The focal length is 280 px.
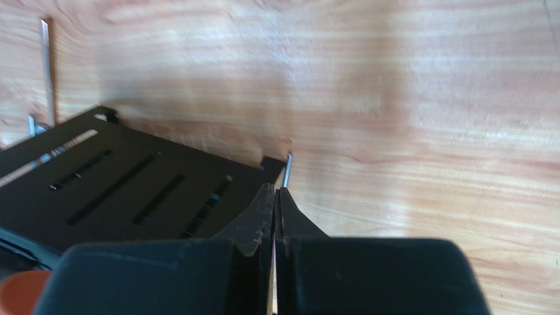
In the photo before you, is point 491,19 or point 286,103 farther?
point 286,103

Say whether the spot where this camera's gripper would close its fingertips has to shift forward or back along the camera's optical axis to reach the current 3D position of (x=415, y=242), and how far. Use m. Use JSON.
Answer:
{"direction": "back", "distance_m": 0.115}

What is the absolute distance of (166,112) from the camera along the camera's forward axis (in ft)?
0.80

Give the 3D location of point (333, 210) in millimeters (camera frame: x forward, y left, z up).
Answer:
(242, -49, -47)

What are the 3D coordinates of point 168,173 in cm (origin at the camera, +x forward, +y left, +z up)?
(21.4, 8.2, -1.3)

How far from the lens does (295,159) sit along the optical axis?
22.7 centimetres

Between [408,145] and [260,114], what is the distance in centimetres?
10.7

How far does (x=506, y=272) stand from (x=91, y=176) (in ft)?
1.05

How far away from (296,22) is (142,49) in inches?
4.89

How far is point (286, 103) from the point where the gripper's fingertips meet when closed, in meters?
0.08

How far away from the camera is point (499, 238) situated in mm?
206

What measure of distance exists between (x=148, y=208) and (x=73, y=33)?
0.17 metres

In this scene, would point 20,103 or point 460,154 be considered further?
point 20,103

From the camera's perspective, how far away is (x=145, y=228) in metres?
0.17

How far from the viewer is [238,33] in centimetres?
18.7

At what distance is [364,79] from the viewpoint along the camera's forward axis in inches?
6.97

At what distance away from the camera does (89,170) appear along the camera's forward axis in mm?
200

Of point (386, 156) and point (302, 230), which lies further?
point (386, 156)

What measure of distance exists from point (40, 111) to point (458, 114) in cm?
38.7

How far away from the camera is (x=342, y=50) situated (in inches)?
6.77

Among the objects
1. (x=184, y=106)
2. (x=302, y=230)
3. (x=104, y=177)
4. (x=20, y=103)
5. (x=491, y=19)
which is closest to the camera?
(x=302, y=230)

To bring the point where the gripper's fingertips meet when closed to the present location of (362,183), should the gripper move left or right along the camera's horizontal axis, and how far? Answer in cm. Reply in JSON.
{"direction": "right", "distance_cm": 6.7}

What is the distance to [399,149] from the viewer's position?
0.19 metres

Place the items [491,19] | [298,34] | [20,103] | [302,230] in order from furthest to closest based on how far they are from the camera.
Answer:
[20,103]
[298,34]
[491,19]
[302,230]

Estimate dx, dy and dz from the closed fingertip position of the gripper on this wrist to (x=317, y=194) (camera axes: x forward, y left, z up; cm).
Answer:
(8.9, -3.6, -1.5)

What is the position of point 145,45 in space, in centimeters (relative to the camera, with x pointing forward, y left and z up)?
(21.5, 10.0, 8.5)

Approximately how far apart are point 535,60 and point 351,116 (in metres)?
0.10
